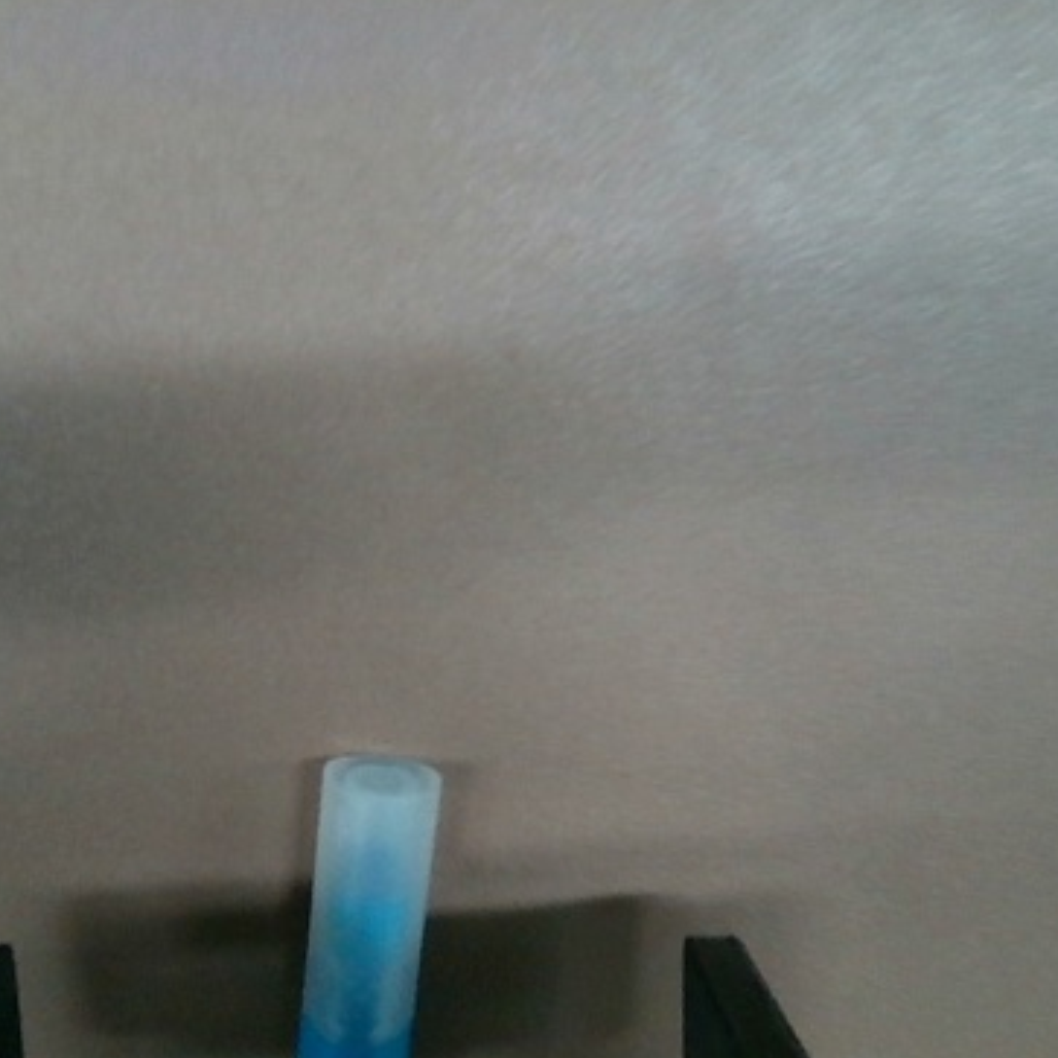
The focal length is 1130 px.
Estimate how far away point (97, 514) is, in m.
0.14
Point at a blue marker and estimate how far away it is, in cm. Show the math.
Pixel: (377, 823)
Opposite edges: (304, 997), (411, 1008)
Span in the image = √((411 − 304)² + (1008 − 997)²) = 108 px
True span ≈ 1.4 cm
Depth = focal length × true span / span in the image = 1130 × 1.4 / 108 = 14.6 cm
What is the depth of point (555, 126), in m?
0.13
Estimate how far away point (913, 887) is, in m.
0.15
